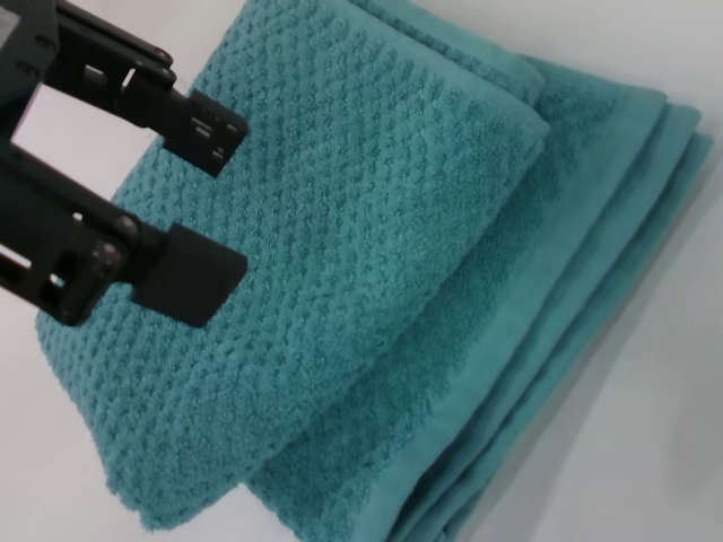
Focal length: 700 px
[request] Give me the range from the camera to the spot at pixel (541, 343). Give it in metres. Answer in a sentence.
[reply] The z-distance from the camera to the spot at pixel (541, 343) is 0.24 m.
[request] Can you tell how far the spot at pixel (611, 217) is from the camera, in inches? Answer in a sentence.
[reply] The depth of the spot at pixel (611, 217) is 9 in.
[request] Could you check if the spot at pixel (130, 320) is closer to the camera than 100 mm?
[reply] No
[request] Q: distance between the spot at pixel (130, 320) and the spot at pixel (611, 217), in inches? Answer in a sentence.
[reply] The real-world distance between the spot at pixel (130, 320) and the spot at pixel (611, 217) is approximately 6 in.
